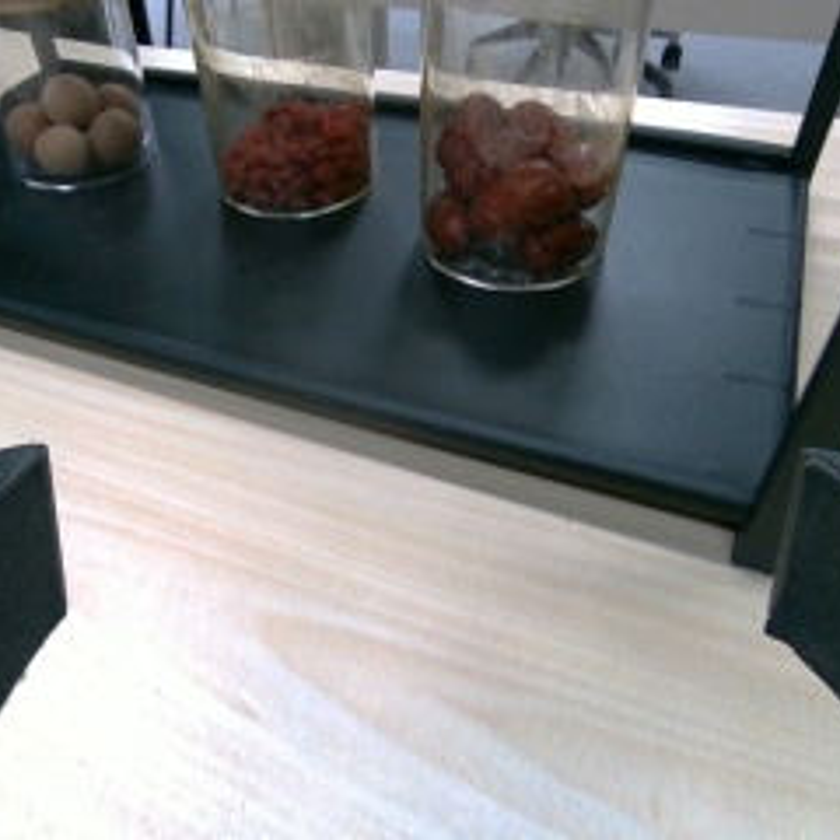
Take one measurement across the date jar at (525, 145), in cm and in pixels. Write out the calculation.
Actual size ≈ 6.1 cm
Opposite edges: (421, 145), (624, 145)
Size in the image = 624 − 421 = 203 px
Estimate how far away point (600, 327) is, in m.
0.23
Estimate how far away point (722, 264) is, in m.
0.26
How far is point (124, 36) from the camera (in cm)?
30.1
